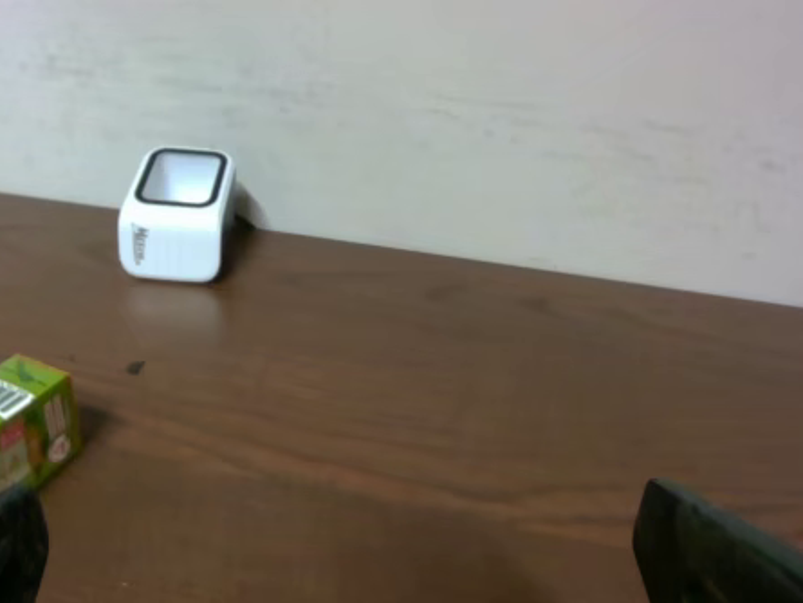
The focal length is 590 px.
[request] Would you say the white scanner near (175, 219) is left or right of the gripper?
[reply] Left!
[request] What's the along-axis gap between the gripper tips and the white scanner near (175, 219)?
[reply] Looks like 40.3 cm.
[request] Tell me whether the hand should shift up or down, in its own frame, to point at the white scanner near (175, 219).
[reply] You'd move down.
